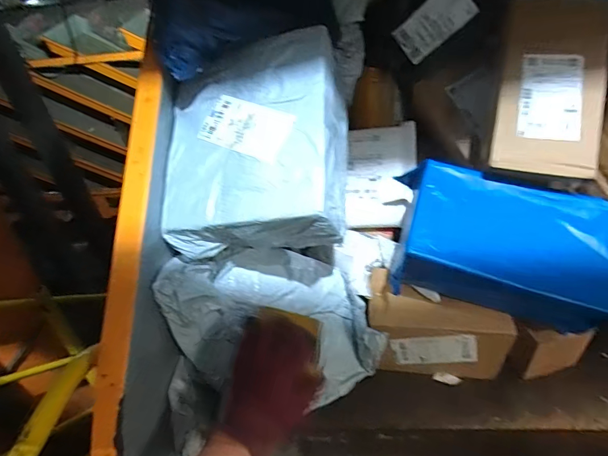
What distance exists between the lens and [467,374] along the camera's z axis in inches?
25.97

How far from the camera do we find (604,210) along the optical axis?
57.4 centimetres

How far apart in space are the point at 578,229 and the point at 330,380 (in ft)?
1.41

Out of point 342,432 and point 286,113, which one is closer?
point 286,113

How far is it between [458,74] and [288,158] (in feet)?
1.26

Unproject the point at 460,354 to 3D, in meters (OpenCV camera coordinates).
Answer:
(0.249, 0.201, 0.642)

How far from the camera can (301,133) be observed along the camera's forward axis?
1.691ft

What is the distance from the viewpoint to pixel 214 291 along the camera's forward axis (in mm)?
555

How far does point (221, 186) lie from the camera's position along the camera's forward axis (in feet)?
1.71

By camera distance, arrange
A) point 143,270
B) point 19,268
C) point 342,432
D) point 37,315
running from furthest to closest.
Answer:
1. point 19,268
2. point 37,315
3. point 342,432
4. point 143,270

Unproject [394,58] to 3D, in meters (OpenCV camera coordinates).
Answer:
(0.163, -0.306, 0.730)

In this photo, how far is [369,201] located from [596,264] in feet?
1.13

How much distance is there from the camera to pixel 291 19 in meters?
0.70

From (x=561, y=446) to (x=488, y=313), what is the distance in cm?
19.9

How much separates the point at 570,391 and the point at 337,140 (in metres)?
0.55

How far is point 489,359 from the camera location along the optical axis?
0.64 meters

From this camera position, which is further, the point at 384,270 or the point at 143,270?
the point at 384,270

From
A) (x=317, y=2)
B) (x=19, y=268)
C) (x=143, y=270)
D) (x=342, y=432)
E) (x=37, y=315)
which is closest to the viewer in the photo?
(x=143, y=270)

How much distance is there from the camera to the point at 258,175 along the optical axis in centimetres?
51.1

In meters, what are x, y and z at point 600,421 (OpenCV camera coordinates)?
(0.444, 0.290, 0.611)

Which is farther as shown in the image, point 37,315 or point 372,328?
point 37,315

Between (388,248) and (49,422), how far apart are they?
1.748 feet

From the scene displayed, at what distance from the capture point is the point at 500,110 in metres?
0.57
